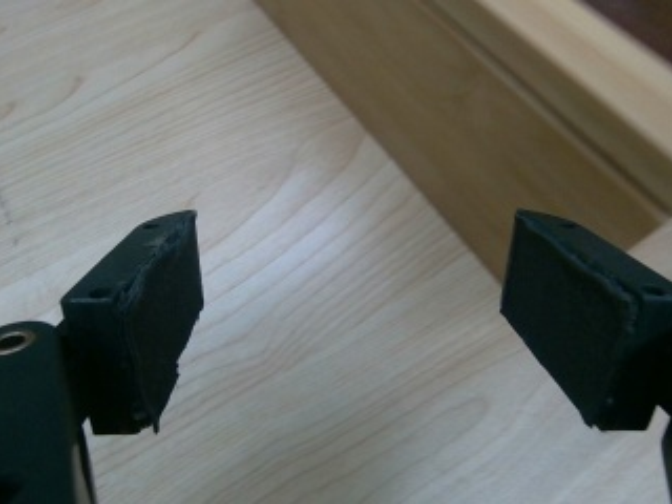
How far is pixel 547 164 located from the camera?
13.4cm

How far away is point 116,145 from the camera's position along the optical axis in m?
0.205

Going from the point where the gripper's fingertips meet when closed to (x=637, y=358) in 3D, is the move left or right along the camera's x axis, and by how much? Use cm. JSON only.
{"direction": "right", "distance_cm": 4.2}

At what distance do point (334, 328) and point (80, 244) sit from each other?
0.356 feet

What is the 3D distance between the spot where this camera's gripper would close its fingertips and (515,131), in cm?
6.6

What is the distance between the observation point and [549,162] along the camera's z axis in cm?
13.3

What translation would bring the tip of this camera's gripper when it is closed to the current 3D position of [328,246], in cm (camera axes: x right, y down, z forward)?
(-1.0, -0.4, 7.6)

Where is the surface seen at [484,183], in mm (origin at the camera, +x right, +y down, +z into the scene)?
(52, -24, 162)

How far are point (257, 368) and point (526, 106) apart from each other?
0.122 metres

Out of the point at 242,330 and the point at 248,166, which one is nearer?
the point at 242,330

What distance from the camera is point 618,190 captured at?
0.119 m

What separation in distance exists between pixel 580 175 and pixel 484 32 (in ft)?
0.161

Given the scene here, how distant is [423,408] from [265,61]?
0.183 meters

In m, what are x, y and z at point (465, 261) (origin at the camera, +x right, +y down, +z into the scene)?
(0.053, 0.004, 0.188)

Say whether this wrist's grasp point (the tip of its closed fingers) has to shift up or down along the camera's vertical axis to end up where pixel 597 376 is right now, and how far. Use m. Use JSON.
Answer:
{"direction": "down", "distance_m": 0.019}

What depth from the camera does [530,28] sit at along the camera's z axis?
0.123m

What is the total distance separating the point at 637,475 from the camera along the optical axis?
0.509ft

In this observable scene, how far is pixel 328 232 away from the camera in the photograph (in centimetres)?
19.0

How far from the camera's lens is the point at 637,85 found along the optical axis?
0.115m

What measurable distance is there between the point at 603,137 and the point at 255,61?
17.6 cm

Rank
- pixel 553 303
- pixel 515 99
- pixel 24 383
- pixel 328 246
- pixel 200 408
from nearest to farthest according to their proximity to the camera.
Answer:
pixel 24 383
pixel 553 303
pixel 515 99
pixel 200 408
pixel 328 246

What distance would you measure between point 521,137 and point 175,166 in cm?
14.3

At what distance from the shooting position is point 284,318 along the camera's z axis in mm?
172

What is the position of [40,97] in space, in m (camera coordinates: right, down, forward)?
(-0.144, -0.075, 0.216)

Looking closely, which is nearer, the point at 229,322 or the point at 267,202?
the point at 229,322

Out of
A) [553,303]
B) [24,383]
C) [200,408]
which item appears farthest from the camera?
[200,408]
